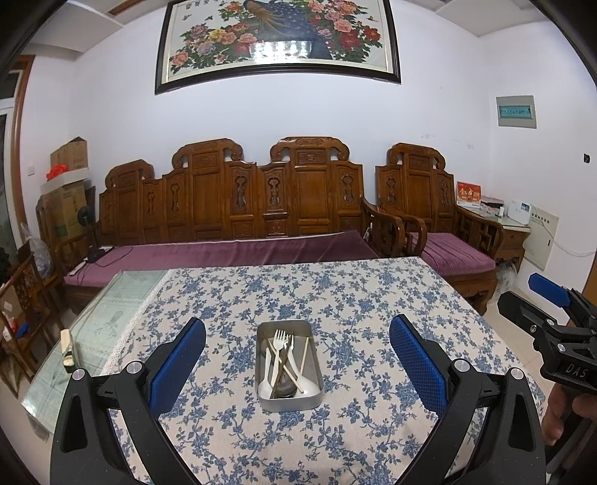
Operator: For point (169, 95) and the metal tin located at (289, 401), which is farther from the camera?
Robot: point (169, 95)
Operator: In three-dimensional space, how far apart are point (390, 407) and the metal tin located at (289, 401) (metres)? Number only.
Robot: 0.19
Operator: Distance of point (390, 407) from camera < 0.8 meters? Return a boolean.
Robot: true
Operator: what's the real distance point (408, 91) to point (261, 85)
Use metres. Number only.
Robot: 1.08
